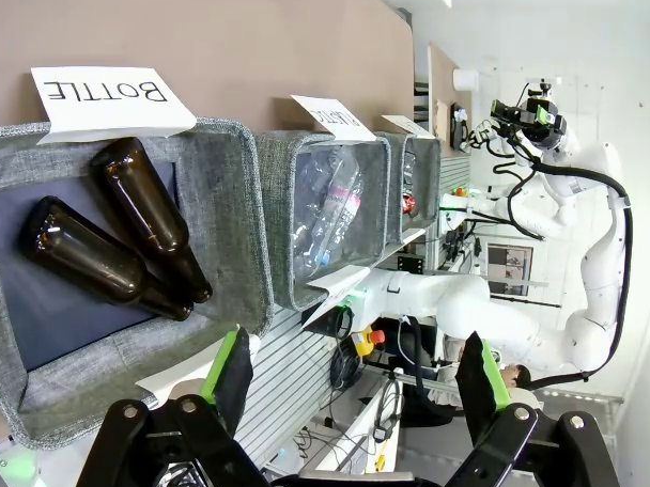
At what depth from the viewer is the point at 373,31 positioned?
774mm

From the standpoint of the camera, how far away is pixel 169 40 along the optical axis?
0.362 metres

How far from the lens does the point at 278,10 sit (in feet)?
1.654

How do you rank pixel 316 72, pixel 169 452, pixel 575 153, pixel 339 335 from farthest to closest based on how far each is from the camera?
pixel 339 335
pixel 575 153
pixel 316 72
pixel 169 452

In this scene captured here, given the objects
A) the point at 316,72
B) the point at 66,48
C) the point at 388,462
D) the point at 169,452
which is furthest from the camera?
the point at 388,462

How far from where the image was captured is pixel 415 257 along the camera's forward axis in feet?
7.229

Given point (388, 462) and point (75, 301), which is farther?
point (388, 462)

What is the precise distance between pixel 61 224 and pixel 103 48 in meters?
0.178

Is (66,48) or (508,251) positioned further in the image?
(508,251)

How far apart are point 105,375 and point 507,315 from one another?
2.732 ft

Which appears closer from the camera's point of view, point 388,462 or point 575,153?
point 575,153

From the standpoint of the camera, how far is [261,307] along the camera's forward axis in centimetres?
40.8

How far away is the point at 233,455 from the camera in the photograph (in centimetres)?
7.6

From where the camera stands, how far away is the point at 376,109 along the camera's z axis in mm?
828

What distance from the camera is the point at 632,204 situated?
2.692m

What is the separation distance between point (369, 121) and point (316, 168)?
241 mm

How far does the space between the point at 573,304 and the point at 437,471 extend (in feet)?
6.634

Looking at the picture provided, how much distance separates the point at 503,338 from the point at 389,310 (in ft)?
0.991

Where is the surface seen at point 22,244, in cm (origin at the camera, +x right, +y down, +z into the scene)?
(-24.5, -0.1, 24.7)

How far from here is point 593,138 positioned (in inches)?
108.00

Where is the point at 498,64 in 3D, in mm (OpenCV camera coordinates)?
(1564, -1626, 3009)

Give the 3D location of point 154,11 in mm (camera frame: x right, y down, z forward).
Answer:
(-183, -251, 337)

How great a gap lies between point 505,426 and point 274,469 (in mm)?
946
